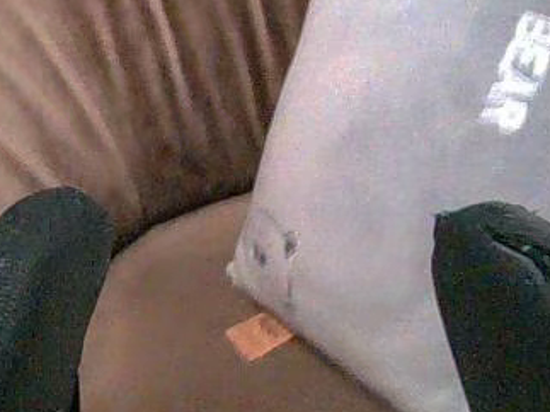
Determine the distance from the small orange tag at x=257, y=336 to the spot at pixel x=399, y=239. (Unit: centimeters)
Looks like 18 cm.
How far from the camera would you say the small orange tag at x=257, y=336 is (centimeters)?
Depth: 58 cm.
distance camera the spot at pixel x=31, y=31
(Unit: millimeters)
580 mm or so.
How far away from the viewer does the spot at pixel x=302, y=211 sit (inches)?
Depth: 20 in.
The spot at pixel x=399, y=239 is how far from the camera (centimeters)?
Estimated at 46 cm.
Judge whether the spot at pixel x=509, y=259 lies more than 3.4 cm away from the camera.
yes
